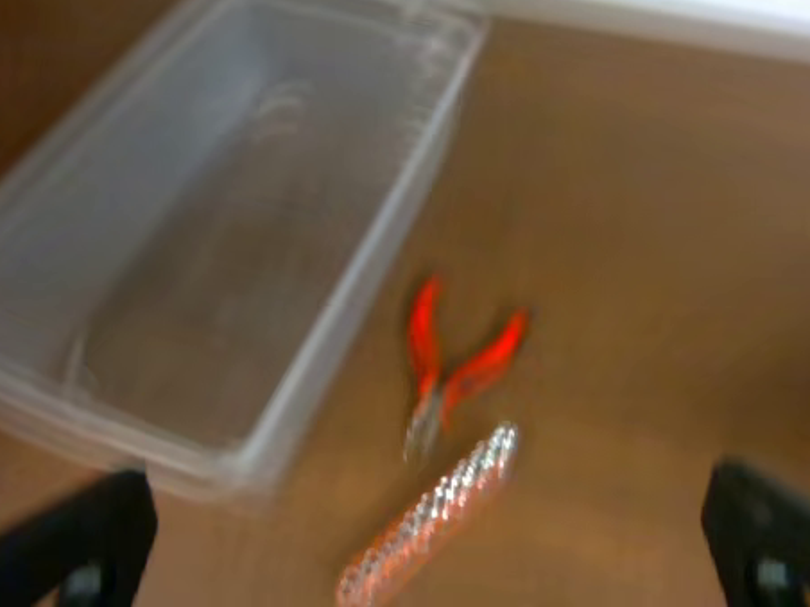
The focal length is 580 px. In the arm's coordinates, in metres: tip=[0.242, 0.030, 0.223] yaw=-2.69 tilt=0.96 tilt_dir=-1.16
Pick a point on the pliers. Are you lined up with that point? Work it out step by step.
Pliers: at (441, 391)
Spot straight below the gripper: (407, 567)
Gap right in the image ≈ 0.017 m
Gap up in the image ≈ 0.095 m
Image right, in the arm's axes = (cos(yaw), sin(yaw)) = (cos(-2.69), sin(-2.69)) = (-0.900, -0.436)
Image up, in the arm's axes = (-sin(yaw), cos(yaw)) = (0.436, -0.900)
Move = gap right × image right + gap up × image up = 0.017 × (-0.900, -0.436) + 0.095 × (0.436, -0.900) = (0.026, -0.093) m
New position = tip + move = (0.242, 0.030) + (0.026, -0.093) = (0.268, -0.063) m
Distance to move = √(0.026² + (-0.093)²) = 0.097 m
Lined up (within 0.02 m)? 0.097 ≥ 0.02, so no
